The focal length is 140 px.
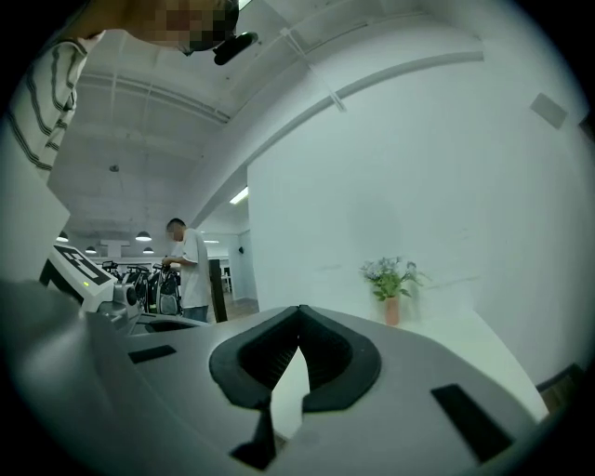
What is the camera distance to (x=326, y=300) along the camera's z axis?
756 millimetres

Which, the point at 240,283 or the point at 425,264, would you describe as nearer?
the point at 425,264

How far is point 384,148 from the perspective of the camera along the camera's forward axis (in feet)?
1.91

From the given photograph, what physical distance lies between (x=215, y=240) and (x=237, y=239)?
814 mm

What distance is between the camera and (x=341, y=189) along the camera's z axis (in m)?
0.73

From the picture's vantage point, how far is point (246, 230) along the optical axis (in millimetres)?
4816

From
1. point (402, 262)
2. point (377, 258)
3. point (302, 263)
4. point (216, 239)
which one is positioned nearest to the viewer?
point (402, 262)

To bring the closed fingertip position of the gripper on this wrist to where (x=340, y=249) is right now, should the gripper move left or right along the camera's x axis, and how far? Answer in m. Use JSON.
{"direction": "right", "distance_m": 0.232}

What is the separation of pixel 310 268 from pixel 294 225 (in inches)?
11.79

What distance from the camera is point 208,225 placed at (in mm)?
4187

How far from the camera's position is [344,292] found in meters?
0.70

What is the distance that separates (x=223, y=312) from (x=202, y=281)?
45.14 inches

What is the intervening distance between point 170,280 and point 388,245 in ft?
5.57

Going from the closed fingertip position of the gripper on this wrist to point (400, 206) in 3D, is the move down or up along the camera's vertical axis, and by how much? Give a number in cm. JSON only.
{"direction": "up", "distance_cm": 19.5}

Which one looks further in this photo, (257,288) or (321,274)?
(257,288)

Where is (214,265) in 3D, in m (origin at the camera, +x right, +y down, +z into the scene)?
(-1.326, 0.435, 2.016)

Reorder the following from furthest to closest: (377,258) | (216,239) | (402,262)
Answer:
(216,239) → (377,258) → (402,262)

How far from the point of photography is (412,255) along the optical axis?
511mm

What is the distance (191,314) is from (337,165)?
5.420 ft

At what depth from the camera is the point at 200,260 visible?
1.20m

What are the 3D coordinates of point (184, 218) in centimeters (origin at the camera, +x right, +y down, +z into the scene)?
(-317.3, -56.0, 328.8)

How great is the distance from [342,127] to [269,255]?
1025mm

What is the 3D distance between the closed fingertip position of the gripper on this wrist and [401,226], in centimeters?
65.0

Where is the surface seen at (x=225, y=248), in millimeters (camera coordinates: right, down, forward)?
(-2664, 394, 4817)

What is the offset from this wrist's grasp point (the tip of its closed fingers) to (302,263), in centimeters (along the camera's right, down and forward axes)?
(3.6, 10.8, 76.5)

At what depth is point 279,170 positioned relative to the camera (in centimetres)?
104.4

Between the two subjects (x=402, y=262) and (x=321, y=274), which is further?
(x=321, y=274)
